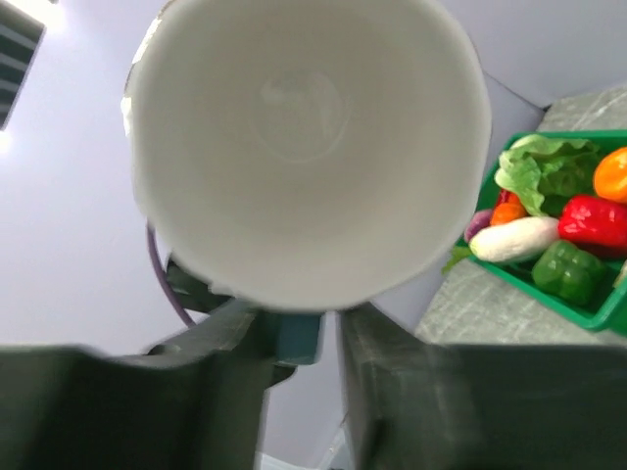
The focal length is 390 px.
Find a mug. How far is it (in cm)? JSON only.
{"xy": [310, 136], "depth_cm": 11.1}
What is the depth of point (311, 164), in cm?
11.3
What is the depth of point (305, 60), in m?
0.100
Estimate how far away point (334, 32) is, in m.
0.091
